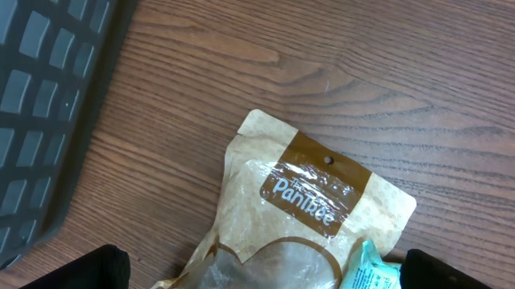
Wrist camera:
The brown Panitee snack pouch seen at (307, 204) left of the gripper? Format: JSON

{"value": false}

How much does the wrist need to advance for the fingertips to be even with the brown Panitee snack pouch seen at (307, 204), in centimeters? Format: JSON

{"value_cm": 11.6}

